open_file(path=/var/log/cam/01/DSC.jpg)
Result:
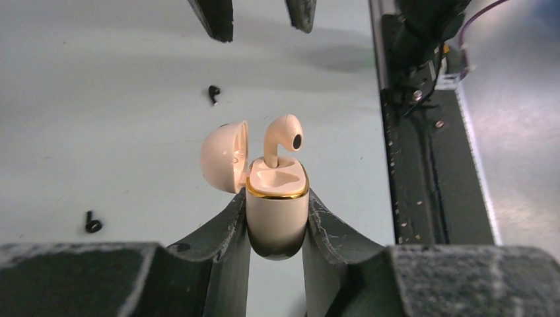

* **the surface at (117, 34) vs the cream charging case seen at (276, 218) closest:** The cream charging case seen at (276, 218)
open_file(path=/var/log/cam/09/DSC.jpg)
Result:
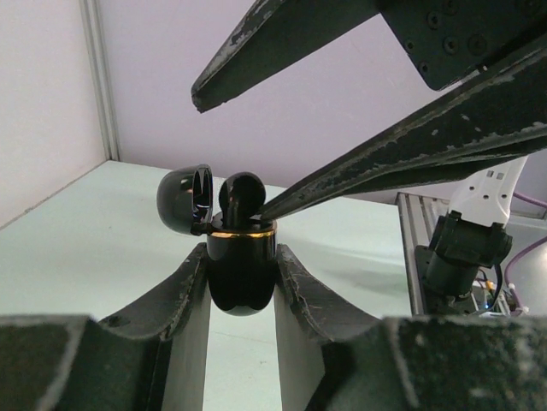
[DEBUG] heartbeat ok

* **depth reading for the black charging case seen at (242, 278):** 0.113 m
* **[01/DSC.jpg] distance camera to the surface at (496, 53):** 0.488 m
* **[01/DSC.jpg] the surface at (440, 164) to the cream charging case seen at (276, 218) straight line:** 0.372 m
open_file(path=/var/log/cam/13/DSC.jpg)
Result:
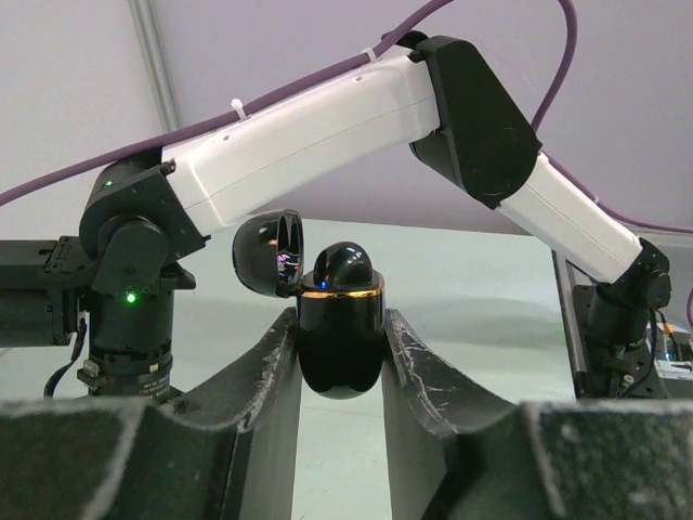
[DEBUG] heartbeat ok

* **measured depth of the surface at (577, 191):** 0.388 m
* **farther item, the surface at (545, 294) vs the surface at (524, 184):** The surface at (545, 294)
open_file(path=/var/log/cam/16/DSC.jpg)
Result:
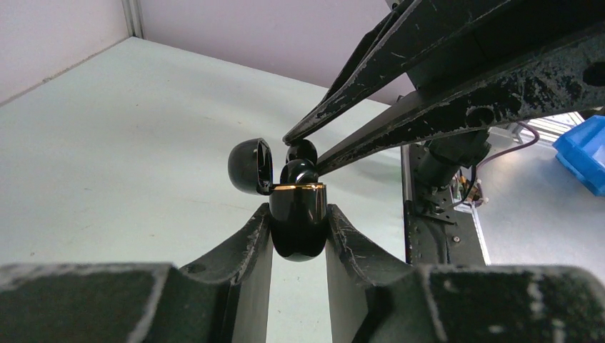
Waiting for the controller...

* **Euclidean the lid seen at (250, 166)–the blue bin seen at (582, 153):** 0.828 m
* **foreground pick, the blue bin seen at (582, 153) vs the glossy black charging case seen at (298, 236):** The glossy black charging case
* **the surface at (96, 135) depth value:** 0.511 m
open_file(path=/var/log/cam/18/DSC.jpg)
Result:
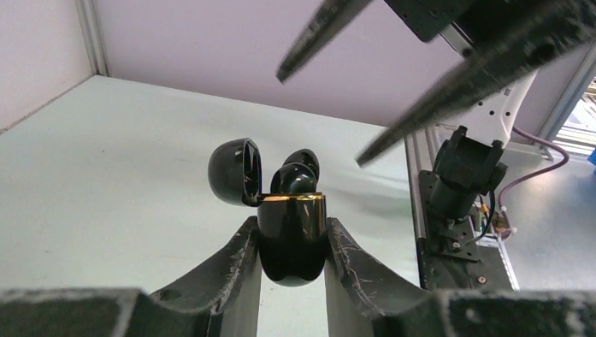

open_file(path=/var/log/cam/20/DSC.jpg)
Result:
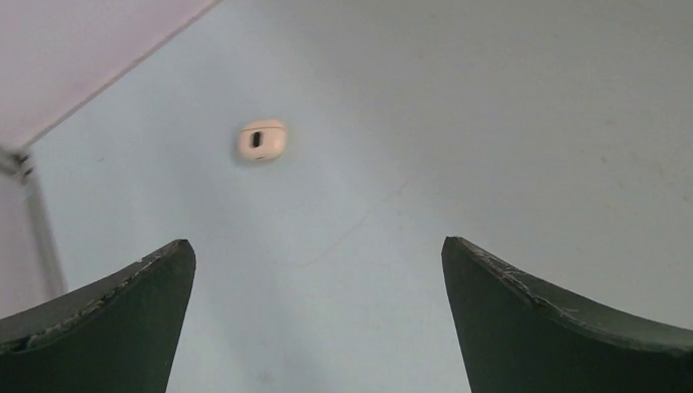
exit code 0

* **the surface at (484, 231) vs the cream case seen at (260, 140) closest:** The surface at (484, 231)
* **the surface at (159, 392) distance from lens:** 0.118 m
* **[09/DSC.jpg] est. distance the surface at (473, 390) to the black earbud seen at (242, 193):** 0.090 m
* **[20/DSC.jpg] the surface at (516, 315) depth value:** 0.094 m
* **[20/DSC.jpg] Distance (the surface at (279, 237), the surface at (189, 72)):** 0.279 m
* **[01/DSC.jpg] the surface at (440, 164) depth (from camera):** 0.391 m
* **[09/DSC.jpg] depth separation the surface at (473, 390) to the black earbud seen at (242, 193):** 0.084 m
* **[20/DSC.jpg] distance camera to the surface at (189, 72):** 0.560 m
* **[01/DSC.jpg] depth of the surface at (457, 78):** 0.457 m
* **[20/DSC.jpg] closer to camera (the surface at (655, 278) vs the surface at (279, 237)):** The surface at (655, 278)
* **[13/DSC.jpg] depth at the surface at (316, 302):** 0.108 m
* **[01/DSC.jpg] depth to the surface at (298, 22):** 0.113 m
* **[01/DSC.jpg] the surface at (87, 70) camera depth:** 0.450 m
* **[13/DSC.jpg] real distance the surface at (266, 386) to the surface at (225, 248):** 0.766 m
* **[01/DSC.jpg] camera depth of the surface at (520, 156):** 0.401 m
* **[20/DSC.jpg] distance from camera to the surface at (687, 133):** 0.372 m
